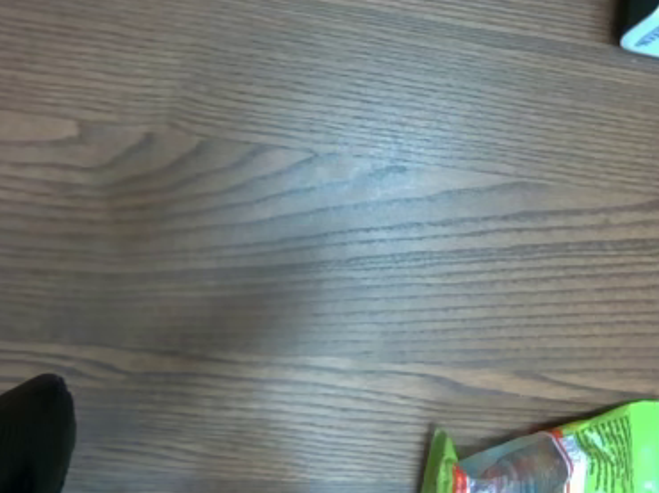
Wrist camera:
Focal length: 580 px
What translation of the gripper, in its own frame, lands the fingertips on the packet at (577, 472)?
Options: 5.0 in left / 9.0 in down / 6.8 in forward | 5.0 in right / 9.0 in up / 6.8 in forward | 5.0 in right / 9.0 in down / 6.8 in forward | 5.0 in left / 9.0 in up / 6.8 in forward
5.0 in right / 9.0 in down / 6.8 in forward

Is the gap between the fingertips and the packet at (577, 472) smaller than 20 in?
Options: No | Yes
Yes

